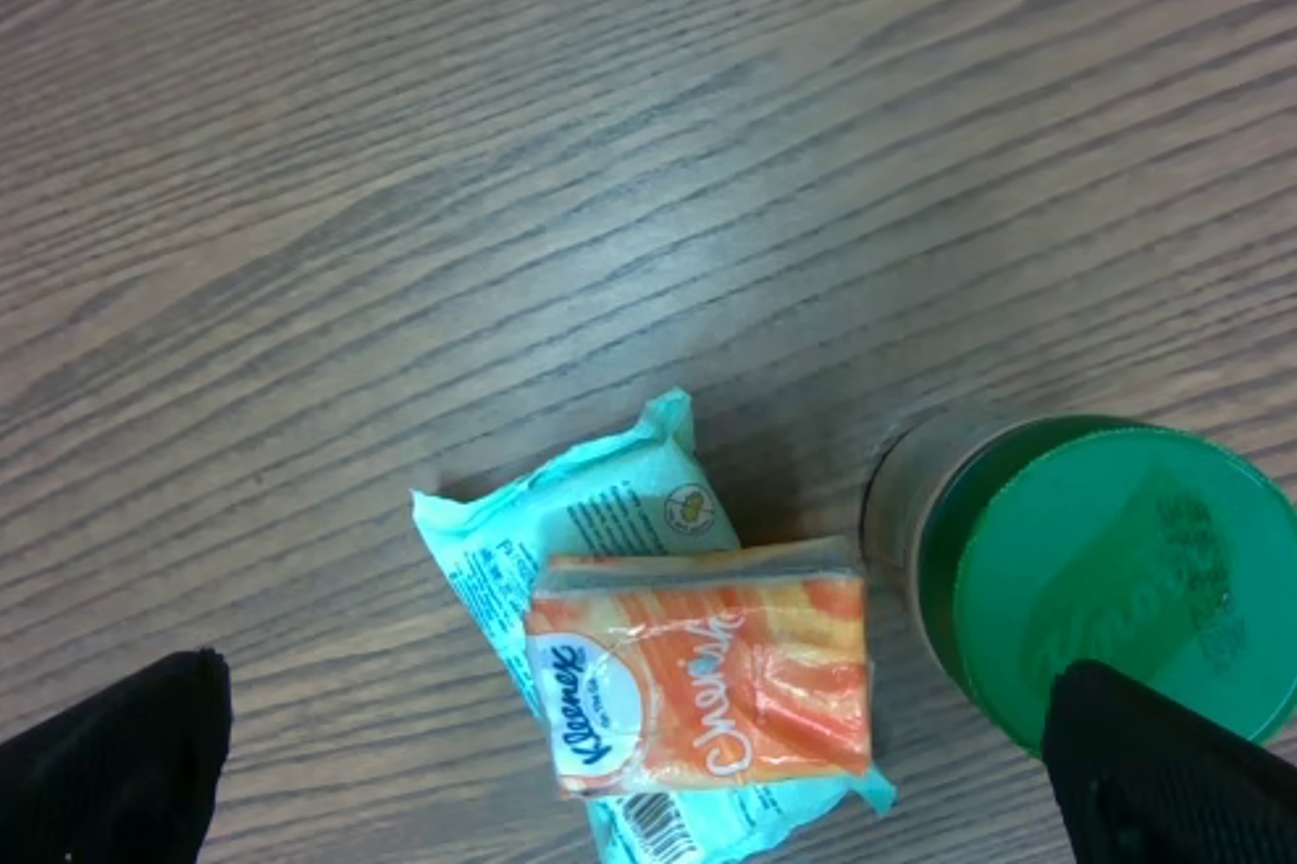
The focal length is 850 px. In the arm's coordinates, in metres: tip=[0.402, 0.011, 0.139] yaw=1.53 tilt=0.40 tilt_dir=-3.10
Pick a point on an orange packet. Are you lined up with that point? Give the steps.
Orange packet: at (694, 649)
Spot straight below the gripper: (661, 520)
Gap right in the image ≈ 0.008 m
Gap up in the image ≈ -0.021 m
Image right, in the arm's axes = (cos(yaw), sin(yaw)) = (cos(1.53), sin(1.53)) = (0.041, 0.999)
Image up, in the arm's axes = (-sin(yaw), cos(yaw)) = (-0.999, 0.041)
Move = gap right × image right + gap up × image up = 0.008 × (0.041, 0.999) + (-0.021) × (-0.999, 0.041) = (0.021, 0.007) m
Goal = tip + move = (0.402, 0.011) + (0.021, 0.007) = (0.423, 0.018) m
Length of the move = √(0.021² + 0.007²) = 0.022 m
Lined up (within 0.02 m)? 0.022 ≥ 0.02, so no
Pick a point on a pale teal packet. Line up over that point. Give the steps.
Pale teal packet: at (618, 500)
Spot straight below the gripper: (661, 520)
Gap right in the image ≈ -0.010 m
Gap up in the image ≈ 0.006 m
Image right, in the arm's axes = (cos(yaw), sin(yaw)) = (cos(1.53), sin(1.53)) = (0.041, 0.999)
Image up, in the arm's axes = (-sin(yaw), cos(yaw)) = (-0.999, 0.041)
Move = gap right × image right + gap up × image up = -0.010 × (0.041, 0.999) + 0.006 × (-0.999, 0.041) = (-0.006, -0.010) m
Goal = tip + move = (0.402, 0.011) + (-0.006, -0.010) = (0.396, 0.001) m
Length of the move = √((-0.006)² + (-0.010)²) = 0.012 m
Lined up to begin with (within 0.02 m)? 0.012 < 0.02, so yes
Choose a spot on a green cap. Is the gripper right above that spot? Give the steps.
Green cap: at (1138, 558)
Spot straight below the gripper: (661, 520)
Gap right in the image ≈ 0.085 m
Gap up in the image ≈ 0.004 m
Image right, in the arm's axes = (cos(yaw), sin(yaw)) = (cos(1.53), sin(1.53)) = (0.041, 0.999)
Image up, in the arm's axes = (-sin(yaw), cos(yaw)) = (-0.999, 0.041)
Move = gap right × image right + gap up × image up = 0.085 × (0.041, 0.999) + 0.004 × (-0.999, 0.041) = (-0.001, 0.085) m
Goal = tip + move = (0.402, 0.011) + (-0.001, 0.085) = (0.401, 0.096) m
Length of the move = √((-0.001)² + 0.085²) = 0.085 m
Lined up (within 0.02 m)? 0.085 ≥ 0.02, so no
